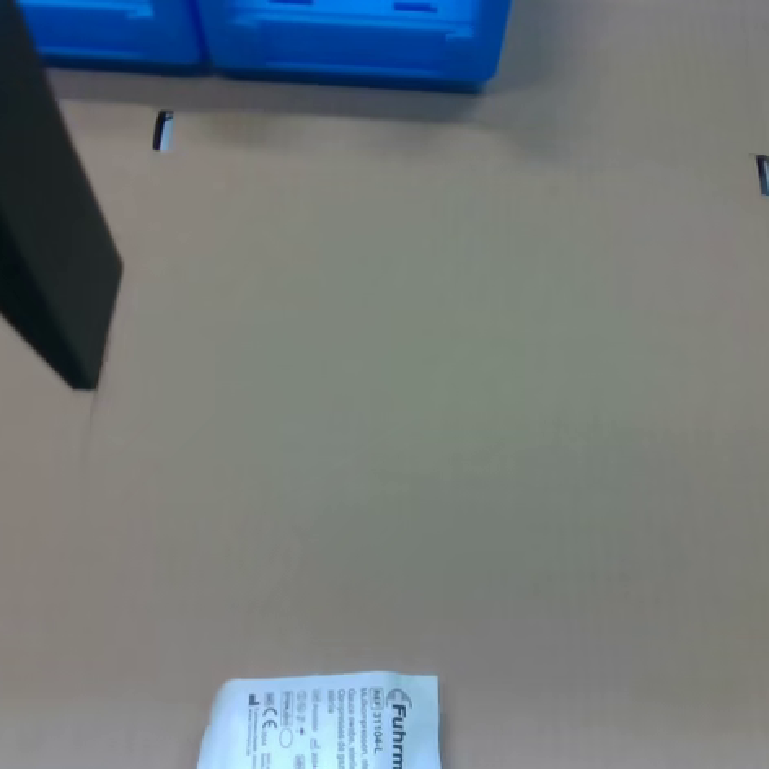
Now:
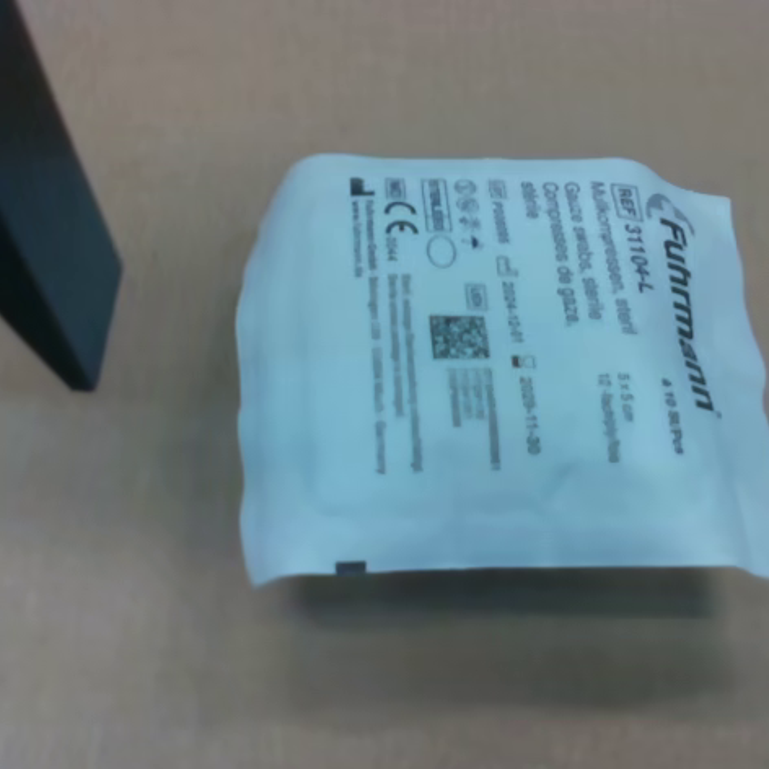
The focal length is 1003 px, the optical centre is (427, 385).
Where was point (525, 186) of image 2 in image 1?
[330, 692]
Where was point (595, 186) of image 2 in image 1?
[362, 690]
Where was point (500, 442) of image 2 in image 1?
out of view
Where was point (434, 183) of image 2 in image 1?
[287, 694]
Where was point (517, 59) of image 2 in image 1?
[355, 562]
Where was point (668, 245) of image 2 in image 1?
[394, 720]
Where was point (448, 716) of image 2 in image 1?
out of view
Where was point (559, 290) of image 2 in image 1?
[337, 756]
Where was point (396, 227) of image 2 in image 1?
[267, 724]
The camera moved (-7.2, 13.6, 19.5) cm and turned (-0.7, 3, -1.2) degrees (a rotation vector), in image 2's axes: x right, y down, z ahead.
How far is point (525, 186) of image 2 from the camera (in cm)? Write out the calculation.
In image 1: (330, 692)
Lens distortion: small
Without the rotation = (330, 692) rotated by (0.7, -3, 1.2) degrees = (271, 678)
Shift in y = 678 - 186 = 492 px
Pixels from centre = 678 - 385 = 293 px
Depth = (focal length * move down - pixels from centre * move ahead) / shift = (1003 * 13.6 - 293 * 19.5) / 492 = (13640.8 - 5713.5) / 492 = 7927.3 / 492 = 16.1 cm
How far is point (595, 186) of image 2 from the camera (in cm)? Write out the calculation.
In image 1: (362, 690)
Lens distortion: small
Without the rotation = (362, 690) rotated by (0.7, -3, 1.2) degrees = (303, 676)
Shift in y = 676 - 186 = 490 px
Pixels from centre = 676 - 385 = 291 px
Depth = (focal length * move down - pixels from centre * move ahead) / shift = (1003 * 13.6 - 291 * 19.5) / 490 = (13640.8 - 5674.5) / 490 = 7966.3 / 490 = 16.3 cm
